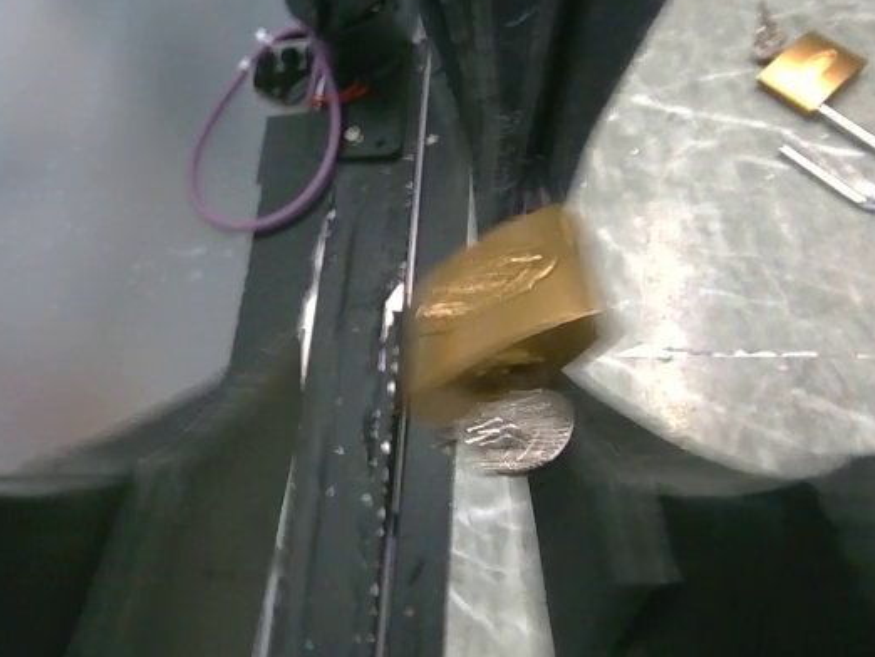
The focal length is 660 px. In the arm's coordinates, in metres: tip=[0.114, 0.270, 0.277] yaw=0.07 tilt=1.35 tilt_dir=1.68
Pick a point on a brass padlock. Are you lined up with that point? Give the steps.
Brass padlock: pixel (510, 309)
Going straight down, the gripper lands at: (506, 502)
Error right in the image ≈ 0.025 m
Error up in the image ≈ -0.011 m, after correcting for the viewing angle (in raw pixels, the point is above the landing spot)
Image right, in the arm's axes = (cos(yaw), sin(yaw)) = (cos(0.07), sin(0.07)) = (0.998, 0.070)
Image up, in the arm's axes = (-sin(yaw), cos(yaw)) = (-0.070, 0.998)
Move = error right × image right + error up × image up = 0.025 × (0.998, 0.070) + (-0.011) × (-0.070, 0.998) = (0.026, -0.009) m
Target = tip + move = (0.114, 0.270) + (0.026, -0.009) = (0.140, 0.261) m
Length of the move = √(0.026² + (-0.009)²) = 0.028 m
Lined up (within 0.02 m)? 0.028 ≥ 0.02, so no
